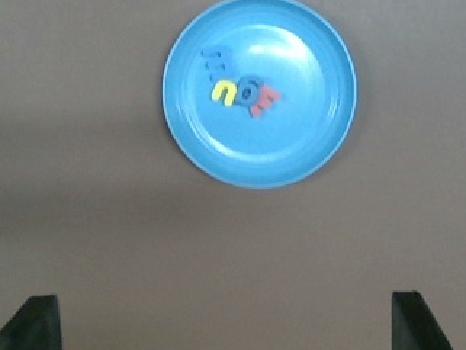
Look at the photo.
1. How far the fingers are from the sky blue plate seen at column 259, row 90, in millimetres? Just the number.
431
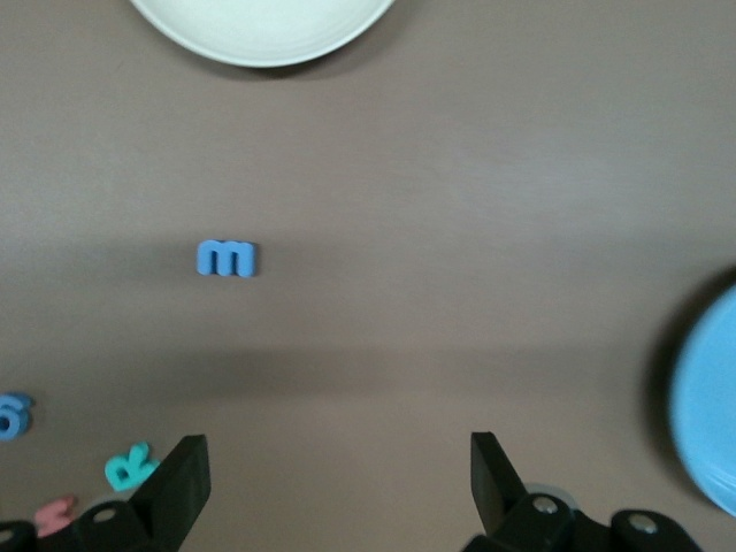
2. How far the fingers are from the cream-beige round plate seen at column 251, row 33, in millimetres? Just the number.
258
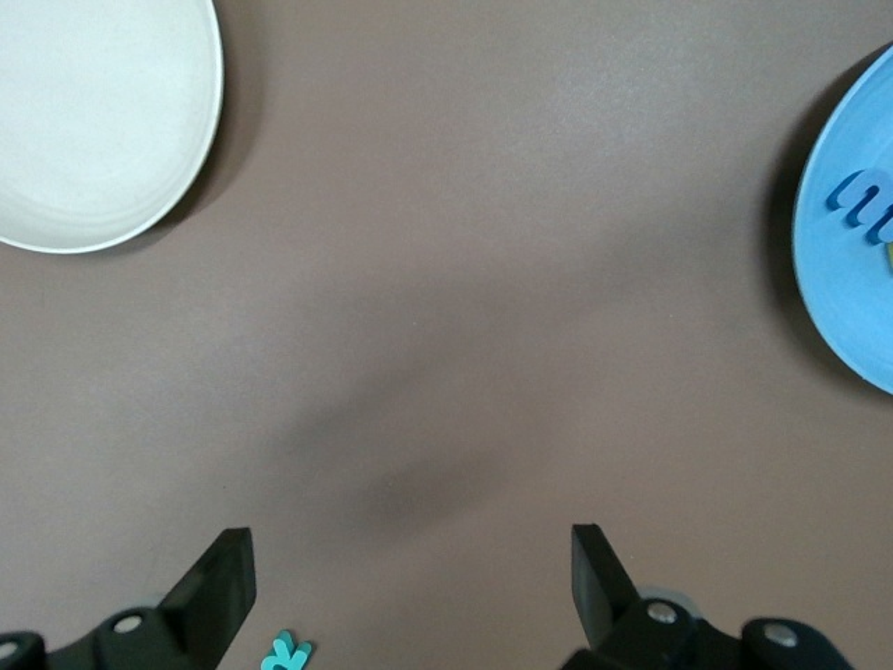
3. How far the fingers are from the sky blue plate seen at column 844, row 198, in millimetres? Just the number.
266
